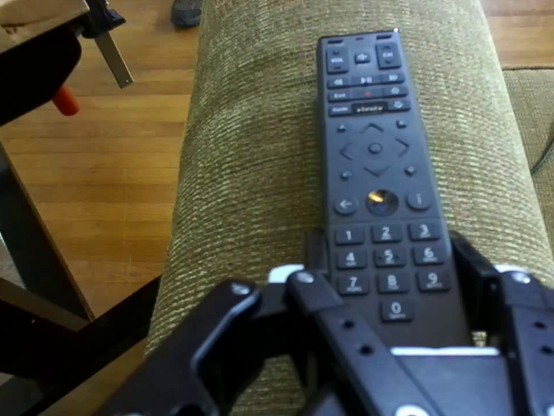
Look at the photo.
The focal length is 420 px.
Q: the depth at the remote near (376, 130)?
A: It's 18.1 centimetres away.
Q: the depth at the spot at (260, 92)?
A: It's 25.6 centimetres away.
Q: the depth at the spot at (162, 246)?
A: It's 101.2 centimetres away.
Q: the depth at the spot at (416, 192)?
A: It's 16.2 centimetres away.
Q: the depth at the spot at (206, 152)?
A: It's 26.1 centimetres away.
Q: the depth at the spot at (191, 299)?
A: It's 21.2 centimetres away.
